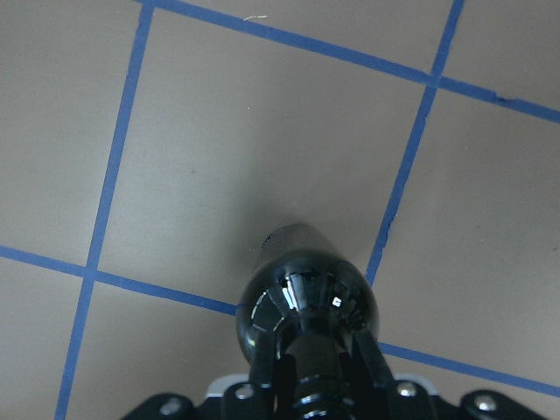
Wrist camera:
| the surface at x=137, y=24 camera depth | 0.33 metres |
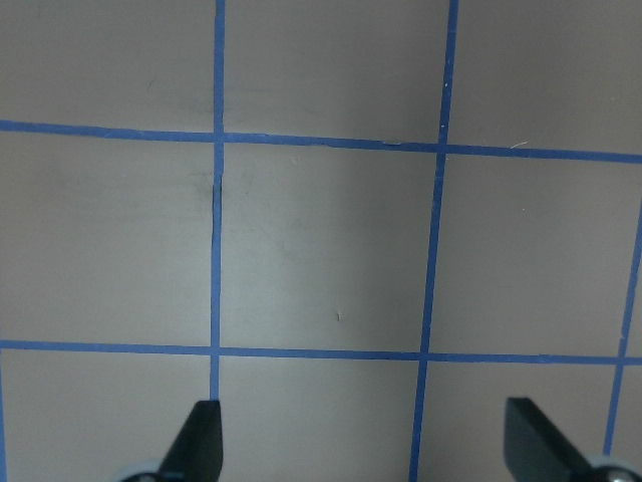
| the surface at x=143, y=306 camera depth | 0.52 metres |
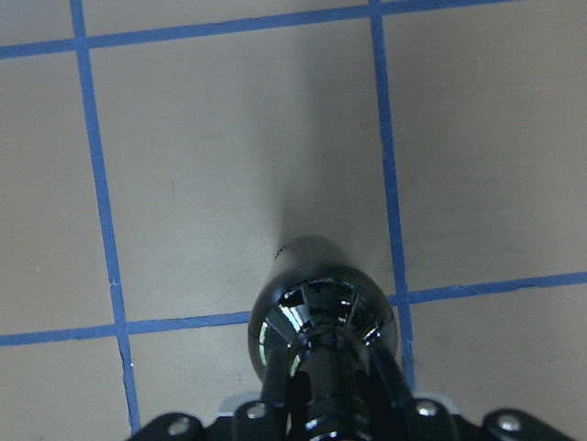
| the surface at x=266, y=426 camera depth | 0.11 metres |
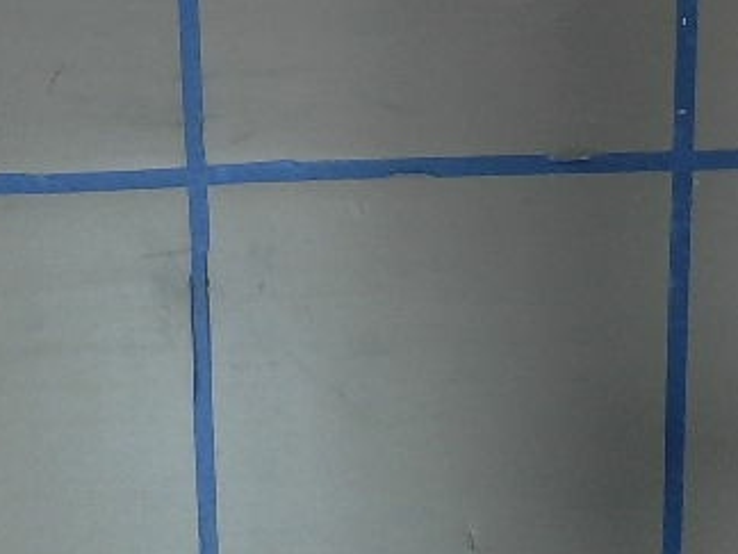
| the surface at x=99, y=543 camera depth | 0.55 metres |
